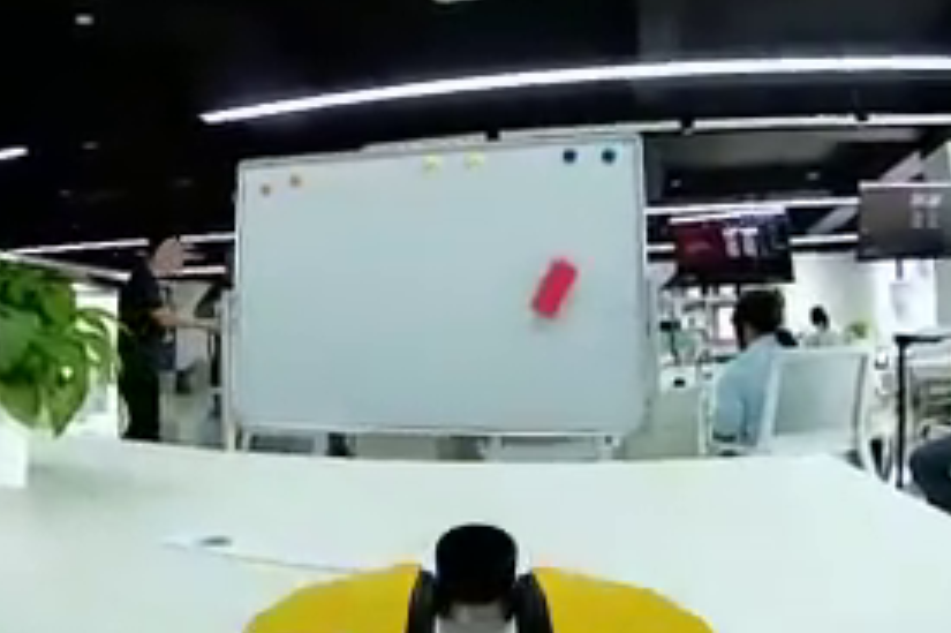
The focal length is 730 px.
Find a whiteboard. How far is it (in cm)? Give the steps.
Position in the image: (389, 271)
Endpoints: (442, 150), (442, 430)
Size in the image = 430 − 150 = 280 px
Physical size ≈ 58.2 cm
Depth = focal length × physical size ÷ size in the image = 730 × 58.2 ÷ 280 = 151.7 cm
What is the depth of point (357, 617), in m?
0.089
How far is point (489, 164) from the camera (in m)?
1.499
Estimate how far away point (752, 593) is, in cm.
44.8
